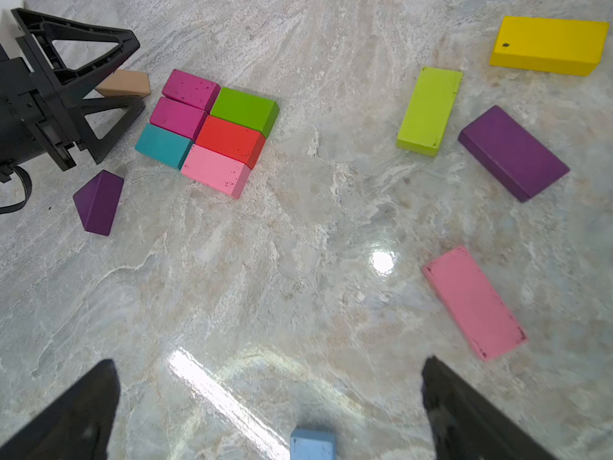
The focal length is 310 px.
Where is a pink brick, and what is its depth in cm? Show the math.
Location: (486, 320)
Endpoints: (454, 318), (495, 290)
Size in pixels = √((495 - 454)² + (318 - 290)²) = 50 px
Actual size ≈ 2.9 cm
Depth = focal length × actual size / size in pixels = 310 × 2.9 / 50 = 18.0 cm
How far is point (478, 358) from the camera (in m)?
0.20
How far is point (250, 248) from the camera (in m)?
0.26
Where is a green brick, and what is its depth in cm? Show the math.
Location: (434, 96)
Endpoints: (415, 151), (441, 69)
Size in pixels = √((441 - 415)² + (151 - 69)²) = 86 px
Actual size ≈ 6.3 cm
Depth = focal length × actual size / size in pixels = 310 × 6.3 / 86 = 22.7 cm
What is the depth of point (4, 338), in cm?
32.4
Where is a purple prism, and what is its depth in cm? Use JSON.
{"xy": [516, 159], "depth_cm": 20.6}
